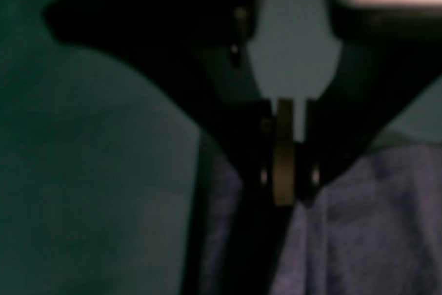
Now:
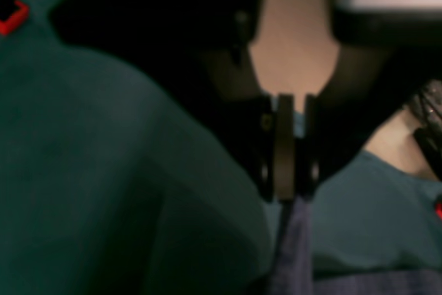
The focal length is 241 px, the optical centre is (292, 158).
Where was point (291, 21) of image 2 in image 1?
out of view
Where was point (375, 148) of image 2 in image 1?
hidden
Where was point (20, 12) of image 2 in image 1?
out of view
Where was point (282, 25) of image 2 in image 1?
out of view
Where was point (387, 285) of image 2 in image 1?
out of view
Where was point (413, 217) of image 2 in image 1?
out of view
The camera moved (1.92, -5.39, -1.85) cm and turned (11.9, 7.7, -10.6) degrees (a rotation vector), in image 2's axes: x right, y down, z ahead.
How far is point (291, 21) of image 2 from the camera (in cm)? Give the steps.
Match in image 1: out of view, so can't triangulate
Depth ≈ 51.1 cm
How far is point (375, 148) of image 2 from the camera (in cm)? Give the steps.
Match in image 1: hidden, so can't triangulate
Depth ≈ 46.3 cm
